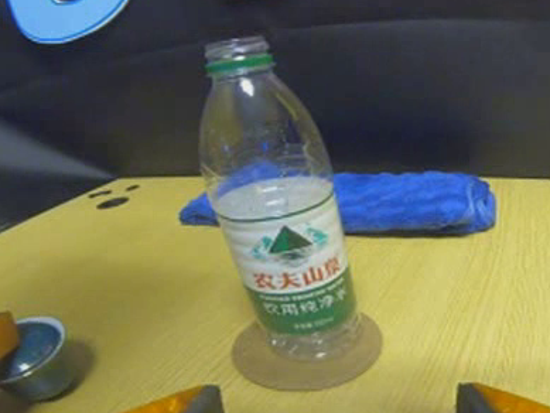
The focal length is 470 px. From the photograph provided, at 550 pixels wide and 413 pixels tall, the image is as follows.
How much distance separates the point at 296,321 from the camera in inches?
9.45

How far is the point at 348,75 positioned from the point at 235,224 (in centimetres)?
38.1

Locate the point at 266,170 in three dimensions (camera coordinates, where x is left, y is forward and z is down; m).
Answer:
(0.004, 0.206, -0.019)

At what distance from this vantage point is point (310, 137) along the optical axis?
0.706 feet

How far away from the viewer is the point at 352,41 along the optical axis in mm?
513

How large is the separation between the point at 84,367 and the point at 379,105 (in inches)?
17.73

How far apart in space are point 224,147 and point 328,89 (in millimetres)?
380

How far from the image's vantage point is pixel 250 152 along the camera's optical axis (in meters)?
0.204

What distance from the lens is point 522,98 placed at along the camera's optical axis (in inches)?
18.59

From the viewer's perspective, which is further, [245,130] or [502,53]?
[502,53]

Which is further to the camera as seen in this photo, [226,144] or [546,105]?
[546,105]

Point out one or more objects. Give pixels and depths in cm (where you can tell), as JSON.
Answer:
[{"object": "water bottle", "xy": [277, 219]}, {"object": "round coaster", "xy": [307, 358], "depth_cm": 25.5}, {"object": "teacup", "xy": [36, 361], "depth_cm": 24.2}, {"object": "folded blue towel", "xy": [371, 201]}]

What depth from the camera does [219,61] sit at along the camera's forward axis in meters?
0.200

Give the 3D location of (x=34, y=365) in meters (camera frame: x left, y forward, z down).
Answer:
(0.149, 0.240, 0.102)

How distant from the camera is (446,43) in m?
0.473

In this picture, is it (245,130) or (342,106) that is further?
(342,106)

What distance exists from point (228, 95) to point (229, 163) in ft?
0.114

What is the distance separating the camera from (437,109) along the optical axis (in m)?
0.522
